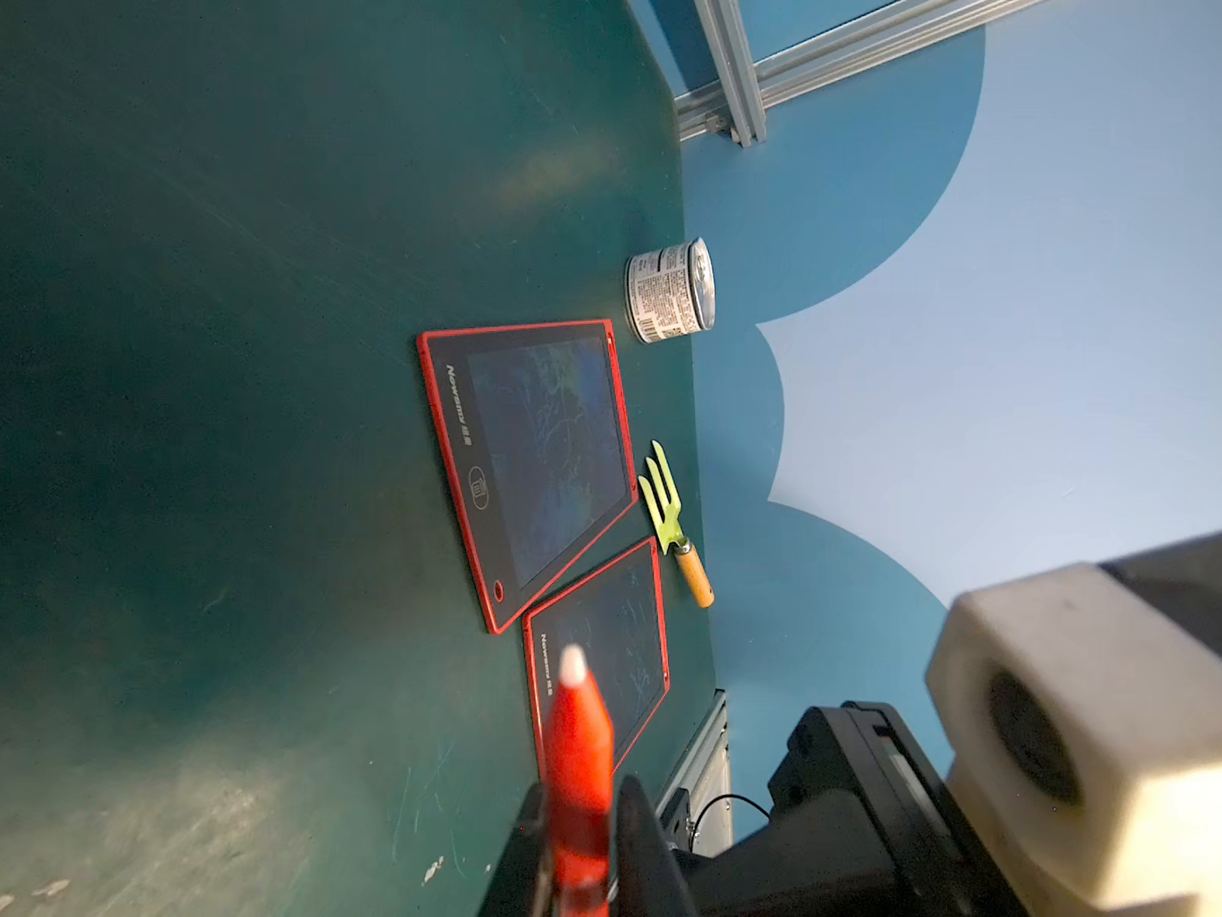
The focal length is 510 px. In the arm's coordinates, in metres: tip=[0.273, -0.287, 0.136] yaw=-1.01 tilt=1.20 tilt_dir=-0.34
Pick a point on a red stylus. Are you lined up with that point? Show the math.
Red stylus: pixel (579, 740)
Going straight down, the gripper lands at: (217, 718)
Error right in the picture ≈ -0.017 m, after correcting for the viewing angle (in raw pixels, the point is right of the landing spot)
Error up in the picture ≈ 0.013 m, after correcting for the viewing angle (in raw pixels, the point is below the landing spot)
Picture right, in the arm's axes = (cos(yaw), sin(yaw)) = (cos(-1.01), sin(-1.01)) = (0.532, -0.847)
Picture up, in the arm's axes = (-sin(yaw), cos(yaw)) = (0.847, 0.532)
Move = error right · picture right + error up · picture up = -0.017 · (0.532, -0.847) + 0.013 · (0.847, 0.532) = (0.002, 0.021) m
Goal = tip + move = (0.273, -0.287) + (0.002, 0.021) = (0.275, -0.266) m
Distance to move = √(0.002² + 0.021²) = 0.021 m
Lined up (within 0.02 m)? 0.021 ≥ 0.02, so no
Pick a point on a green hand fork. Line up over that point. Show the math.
Green hand fork: pixel (666, 520)
Going straight down, the gripper lands at: (217, 718)
Error right in the picture ≈ 0.392 m
Error up in the picture ≈ 0.089 m
Picture right, in the arm's axes = (cos(yaw), sin(yaw)) = (cos(-1.01), sin(-1.01)) = (0.532, -0.847)
Picture up, in the arm's axes = (-sin(yaw), cos(yaw)) = (0.847, 0.532)
Move = error right · picture right + error up · picture up = 0.392 · (0.532, -0.847) + 0.089 · (0.847, 0.532) = (0.284, -0.285) m
Goal = tip + move = (0.273, -0.287) + (0.284, -0.285) = (0.557, -0.572) m
Distance to move = √(0.284² + (-0.285)²) = 0.402 m
Lined up before moving (within 0.02 m)? 0.402 ≥ 0.02, so no
